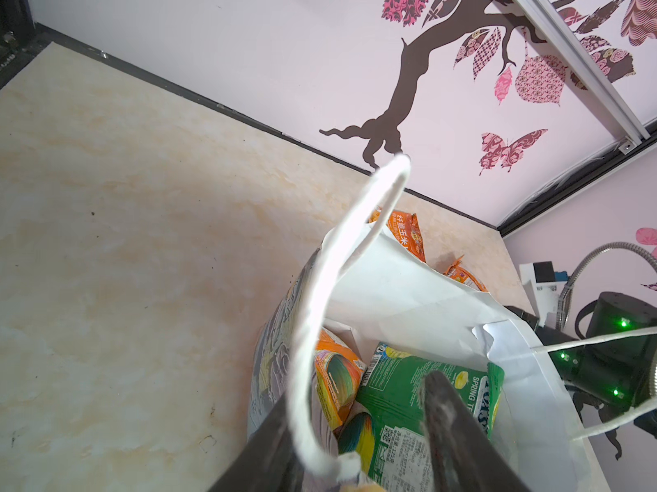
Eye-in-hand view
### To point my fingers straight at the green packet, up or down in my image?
Down.

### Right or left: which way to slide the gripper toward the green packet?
Right.

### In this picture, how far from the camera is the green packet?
Roughly 24.8 cm.

